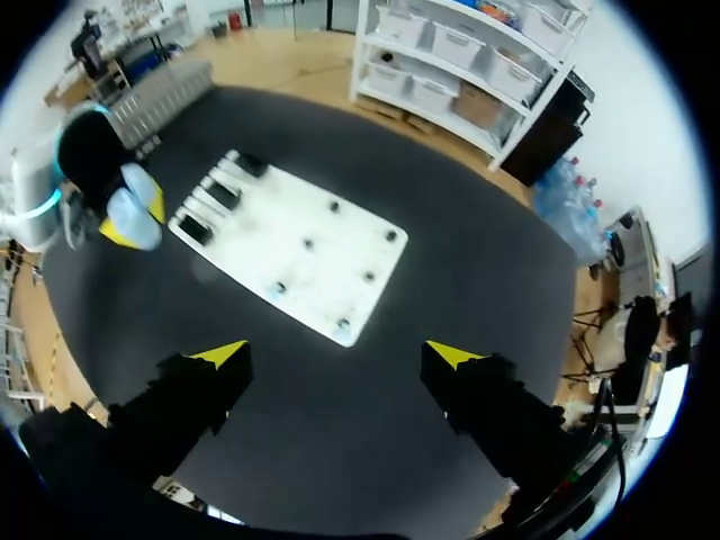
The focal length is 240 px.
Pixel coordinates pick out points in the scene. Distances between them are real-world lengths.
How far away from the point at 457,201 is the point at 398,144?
0.443 ft

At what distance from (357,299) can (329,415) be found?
138mm

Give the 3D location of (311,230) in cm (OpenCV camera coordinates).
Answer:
(-4.2, -4.0, 28.5)

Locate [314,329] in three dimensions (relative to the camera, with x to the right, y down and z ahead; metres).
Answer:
(-0.034, 0.072, 0.250)

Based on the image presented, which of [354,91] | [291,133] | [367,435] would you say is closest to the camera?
[367,435]

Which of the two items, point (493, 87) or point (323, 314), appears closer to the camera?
point (323, 314)

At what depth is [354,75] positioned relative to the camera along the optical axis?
4.160 ft

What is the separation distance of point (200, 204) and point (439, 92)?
1509 mm

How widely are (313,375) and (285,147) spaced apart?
0.321m

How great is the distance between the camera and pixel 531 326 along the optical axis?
0.900 feet

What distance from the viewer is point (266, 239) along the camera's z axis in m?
0.276

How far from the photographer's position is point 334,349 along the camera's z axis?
0.248m

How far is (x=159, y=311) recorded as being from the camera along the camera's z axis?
238mm

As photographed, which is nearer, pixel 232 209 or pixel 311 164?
pixel 232 209

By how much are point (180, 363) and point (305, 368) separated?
194 millimetres

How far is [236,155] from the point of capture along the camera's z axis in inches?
11.25

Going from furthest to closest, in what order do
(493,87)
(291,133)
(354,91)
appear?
(354,91) > (493,87) > (291,133)

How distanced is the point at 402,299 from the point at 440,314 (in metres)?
0.053

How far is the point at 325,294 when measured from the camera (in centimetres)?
26.2

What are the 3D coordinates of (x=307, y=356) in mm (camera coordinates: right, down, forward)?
(-42, 102, 243)

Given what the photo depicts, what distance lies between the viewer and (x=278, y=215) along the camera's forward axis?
288 mm

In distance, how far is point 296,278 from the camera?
265 mm

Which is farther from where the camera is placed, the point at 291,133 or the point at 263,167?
the point at 291,133
